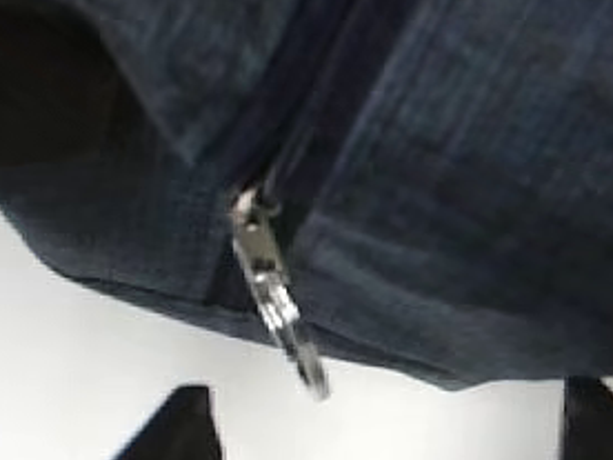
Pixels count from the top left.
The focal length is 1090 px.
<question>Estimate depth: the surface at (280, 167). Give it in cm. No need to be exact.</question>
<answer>13 cm or so.</answer>
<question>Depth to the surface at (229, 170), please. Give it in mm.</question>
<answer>Around 130 mm.</answer>
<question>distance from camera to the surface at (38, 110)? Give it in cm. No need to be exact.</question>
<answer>Somewhere near 14 cm.</answer>
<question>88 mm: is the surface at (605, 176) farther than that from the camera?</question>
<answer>yes</answer>
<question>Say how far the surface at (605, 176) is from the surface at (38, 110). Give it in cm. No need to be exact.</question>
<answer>roughly 7 cm</answer>
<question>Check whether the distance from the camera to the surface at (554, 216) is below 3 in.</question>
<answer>no</answer>
